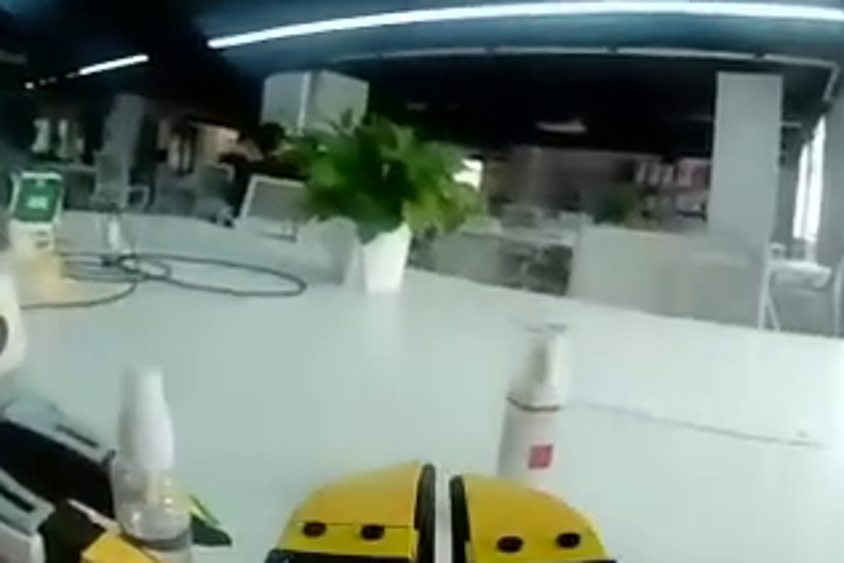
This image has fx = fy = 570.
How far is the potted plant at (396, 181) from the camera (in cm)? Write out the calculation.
Actual size ≈ 24.5 cm
Edge pixels: (334, 220), (452, 148)
Size in the image = √((452 − 334)² + (220 − 148)²) = 138 px
Distance from the camera = focal length × actual size / size in the image = 570 × 24.5 / 138 = 101.2 cm
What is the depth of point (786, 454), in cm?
39.2
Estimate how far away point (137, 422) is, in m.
0.172
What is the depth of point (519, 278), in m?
3.711
